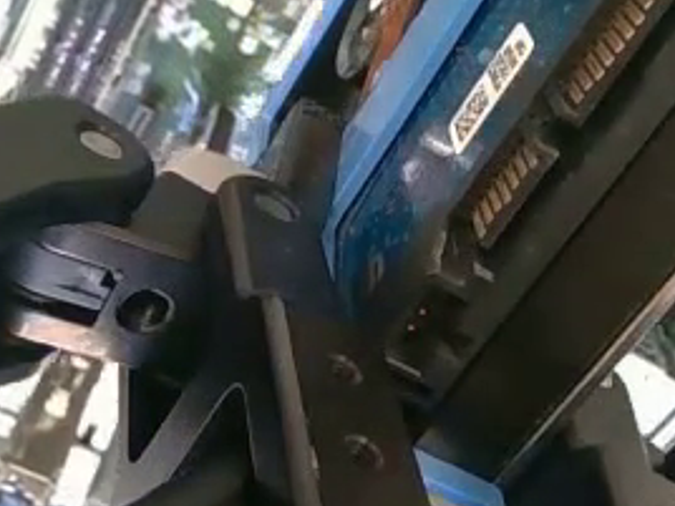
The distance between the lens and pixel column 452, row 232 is 10.2 centimeters.
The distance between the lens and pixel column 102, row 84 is 45.2 centimeters.
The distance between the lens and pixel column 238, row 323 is 9.5 centimeters.
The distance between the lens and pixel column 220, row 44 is 44.1 centimeters.
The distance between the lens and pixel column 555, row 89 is 9.5 centimeters.
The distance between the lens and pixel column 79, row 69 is 44.9 centimeters.
